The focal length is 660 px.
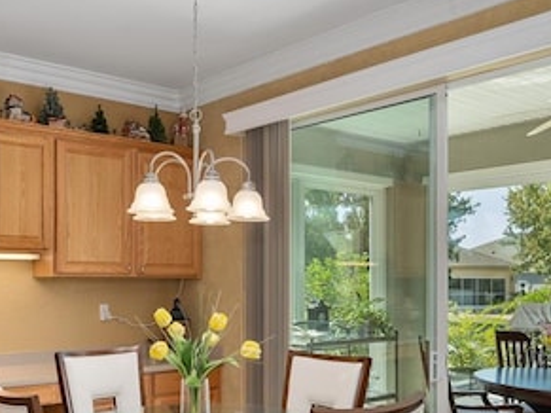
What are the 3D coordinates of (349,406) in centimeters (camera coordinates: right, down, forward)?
(33, 90, 294)

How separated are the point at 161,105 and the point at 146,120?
0.18 metres

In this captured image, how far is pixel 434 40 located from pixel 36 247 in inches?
102

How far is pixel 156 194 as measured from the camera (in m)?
2.49

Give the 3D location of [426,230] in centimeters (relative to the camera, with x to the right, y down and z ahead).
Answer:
(81, 14, 371)

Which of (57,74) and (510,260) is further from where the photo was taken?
(510,260)

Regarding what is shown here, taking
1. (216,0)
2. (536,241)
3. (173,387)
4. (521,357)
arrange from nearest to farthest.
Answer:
(216,0)
(173,387)
(521,357)
(536,241)

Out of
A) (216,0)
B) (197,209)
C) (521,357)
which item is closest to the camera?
(197,209)

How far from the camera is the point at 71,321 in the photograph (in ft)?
14.7

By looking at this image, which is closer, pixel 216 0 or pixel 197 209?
pixel 197 209

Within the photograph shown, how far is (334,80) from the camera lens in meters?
3.91

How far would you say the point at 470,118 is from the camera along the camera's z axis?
6.29m

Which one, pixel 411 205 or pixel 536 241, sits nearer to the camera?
pixel 411 205

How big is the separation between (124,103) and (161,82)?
0.32 meters

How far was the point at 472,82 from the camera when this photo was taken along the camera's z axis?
3.64m

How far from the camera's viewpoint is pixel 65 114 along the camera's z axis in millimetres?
4522

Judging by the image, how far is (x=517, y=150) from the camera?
6.48m

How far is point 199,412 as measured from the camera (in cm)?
246

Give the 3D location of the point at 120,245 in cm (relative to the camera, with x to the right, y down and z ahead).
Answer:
(-108, 27, 444)

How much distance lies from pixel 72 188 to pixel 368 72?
1.97 m

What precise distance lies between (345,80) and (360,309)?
4.40ft

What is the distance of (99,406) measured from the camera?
374 cm

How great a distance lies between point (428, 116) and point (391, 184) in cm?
43
